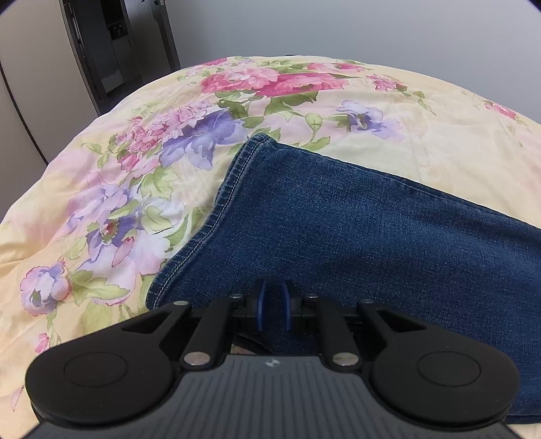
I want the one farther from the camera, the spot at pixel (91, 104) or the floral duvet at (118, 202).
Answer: spot at pixel (91, 104)
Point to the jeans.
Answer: (354, 229)
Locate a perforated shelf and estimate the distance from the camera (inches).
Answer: perforated shelf not found
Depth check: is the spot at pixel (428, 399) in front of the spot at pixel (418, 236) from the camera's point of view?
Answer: yes
